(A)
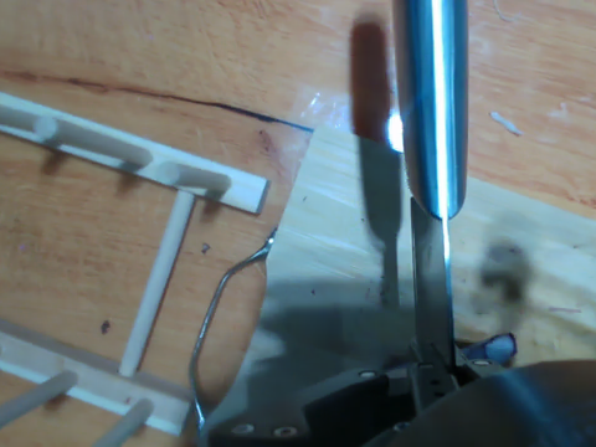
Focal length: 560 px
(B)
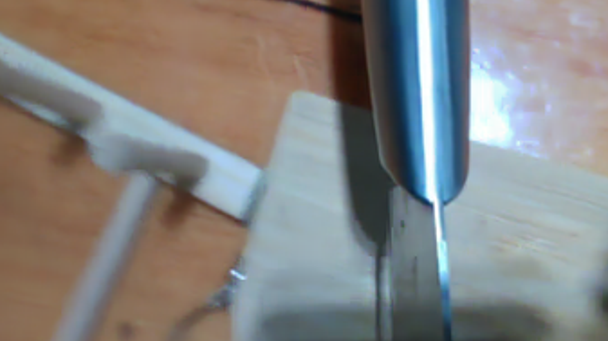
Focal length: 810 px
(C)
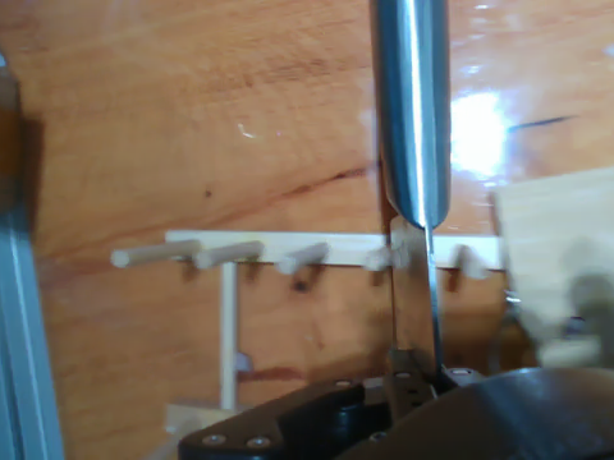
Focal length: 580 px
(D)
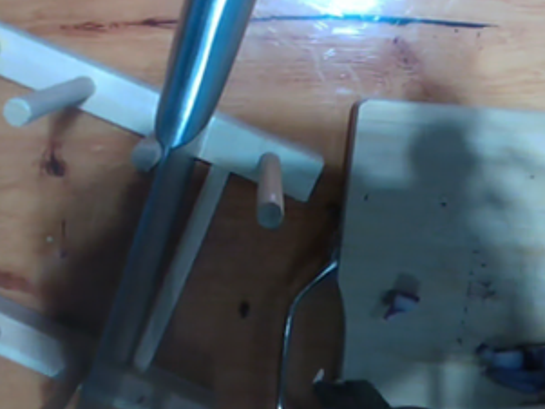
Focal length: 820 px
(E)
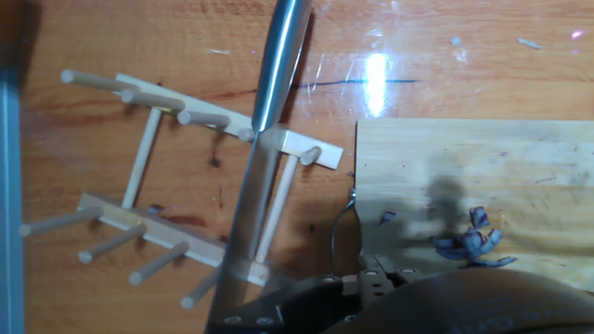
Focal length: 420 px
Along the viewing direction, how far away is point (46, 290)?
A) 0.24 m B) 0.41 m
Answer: B)
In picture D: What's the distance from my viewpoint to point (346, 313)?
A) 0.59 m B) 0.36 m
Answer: B)
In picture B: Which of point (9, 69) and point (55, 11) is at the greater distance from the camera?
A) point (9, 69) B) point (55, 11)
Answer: B)
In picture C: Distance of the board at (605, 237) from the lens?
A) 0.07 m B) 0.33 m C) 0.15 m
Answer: B)
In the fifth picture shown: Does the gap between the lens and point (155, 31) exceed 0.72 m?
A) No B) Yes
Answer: A)
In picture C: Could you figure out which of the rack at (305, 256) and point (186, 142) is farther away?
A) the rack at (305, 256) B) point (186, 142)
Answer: B)
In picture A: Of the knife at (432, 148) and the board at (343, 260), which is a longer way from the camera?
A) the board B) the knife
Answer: A)
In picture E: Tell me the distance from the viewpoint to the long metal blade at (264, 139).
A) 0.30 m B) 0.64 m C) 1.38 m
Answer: A)
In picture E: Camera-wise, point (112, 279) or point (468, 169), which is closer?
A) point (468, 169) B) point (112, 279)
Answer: A)
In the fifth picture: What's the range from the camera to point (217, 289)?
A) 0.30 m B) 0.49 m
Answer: A)
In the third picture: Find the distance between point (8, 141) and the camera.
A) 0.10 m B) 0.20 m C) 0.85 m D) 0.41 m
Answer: D)
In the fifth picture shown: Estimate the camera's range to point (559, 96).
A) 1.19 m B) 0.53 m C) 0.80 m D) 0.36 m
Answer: D)
